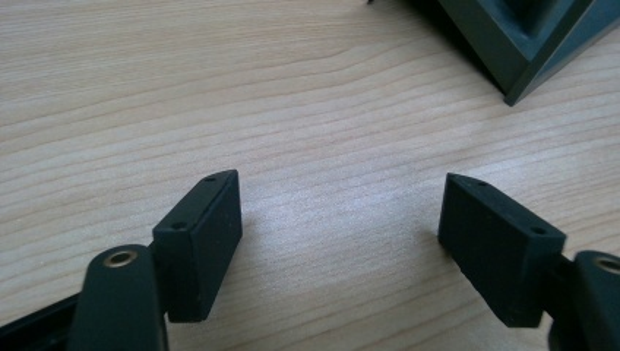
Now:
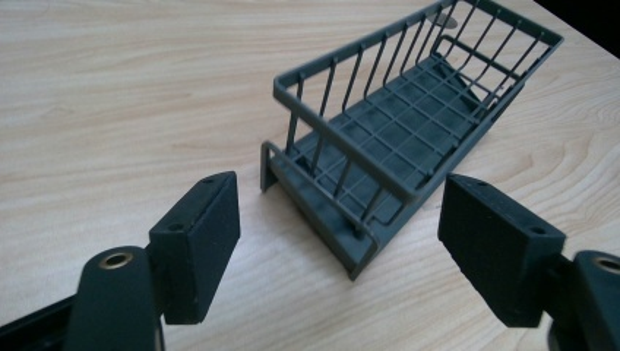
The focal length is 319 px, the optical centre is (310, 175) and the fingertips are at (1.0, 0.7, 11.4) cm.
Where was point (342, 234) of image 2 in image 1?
[508, 26]
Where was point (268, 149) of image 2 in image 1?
out of view
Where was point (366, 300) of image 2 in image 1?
[535, 131]
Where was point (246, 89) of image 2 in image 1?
out of view
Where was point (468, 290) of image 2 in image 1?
out of view
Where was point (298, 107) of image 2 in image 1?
out of view
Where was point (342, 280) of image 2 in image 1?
[494, 103]
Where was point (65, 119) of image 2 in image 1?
out of view
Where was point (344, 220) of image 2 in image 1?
[507, 6]
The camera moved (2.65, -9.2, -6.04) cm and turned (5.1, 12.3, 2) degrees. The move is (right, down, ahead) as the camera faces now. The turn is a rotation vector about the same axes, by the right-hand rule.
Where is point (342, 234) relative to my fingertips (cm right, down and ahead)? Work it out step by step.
Match in image 1: (508, 26)
Lens distortion: small
With the camera's turn undone = (508, 26) rotated by (-5.1, -12.3, -2) degrees = (414, 67)
Disparity in y = 67 − 234 = -167 px
Pixels from centre = 67 − 175 = -108 px
Depth = (focal length × move down − pixels from centre × move ahead) / disparity = (319 × (-9.2) − (-108) × (-6.04)) / (-167) = (-2934.8 − 652.32) / (-167) = -3587.12 / (-167) = 21.5 cm
Right of the camera = (x − centre x) × depth / focal length = (342 − 310) × 21.5 / 319 = 2.2 cm
Down from the camera = (y − centre y) × depth / focal length = (234 − 175) × 21.5 / 319 = 4.0 cm
Offset = (right, down, depth) − fingertips = (2.2, 4.0, 21.5) − (1.0, 0.7, 11.4) = (1.2, 3.3, 10.1) cm
If I closed now, would that point be between the fingertips? no
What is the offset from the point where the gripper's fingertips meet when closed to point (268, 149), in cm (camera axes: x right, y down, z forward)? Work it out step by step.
Match in image 1: out of view, so can't triangulate
Depth by eye ≈ 21.4 cm
Right of the camera = (x − centre x) × depth / focal length = (268 − 310) × 21.4 / 319 = -2.8 cm
Down from the camera = (y − centre y) × depth / focal length = (149 − 175) × 21.4 / 319 = -1.7 cm
Offset = (right, down, depth) − fingertips = (-2.8, -1.7, 21.4) − (1.0, 0.7, 11.4) = (-3.8, -2.4, 10.0) cm
If I closed now, would that point be between the fingertips? no
